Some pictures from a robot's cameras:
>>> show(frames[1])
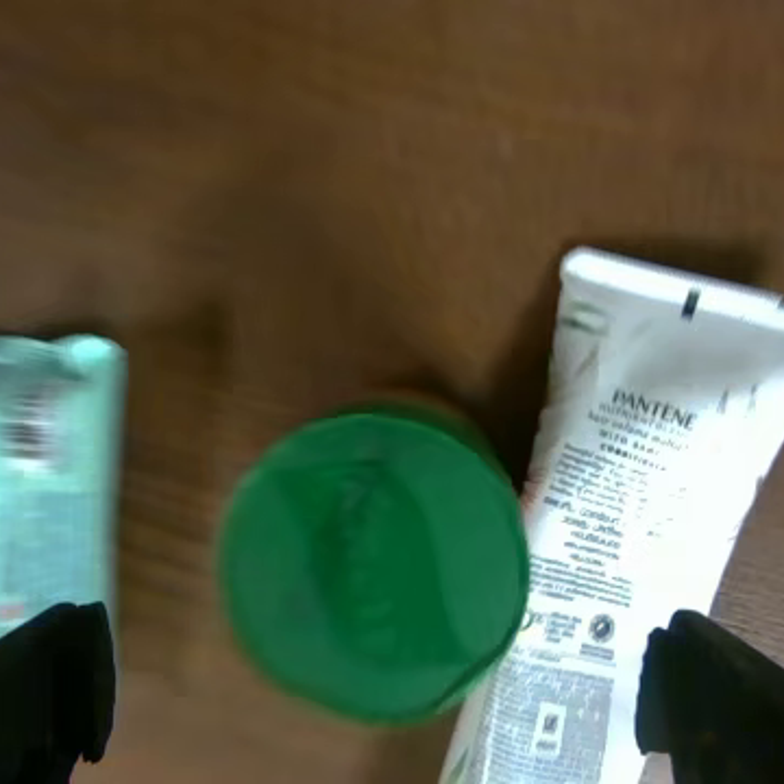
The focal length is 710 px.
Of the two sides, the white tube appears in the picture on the right.
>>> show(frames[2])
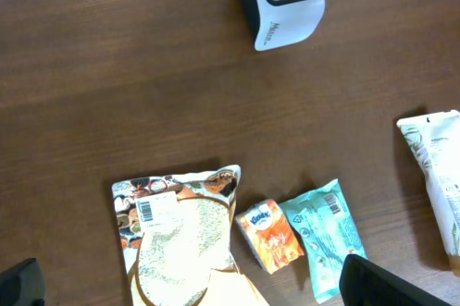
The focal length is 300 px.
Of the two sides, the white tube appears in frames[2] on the right.
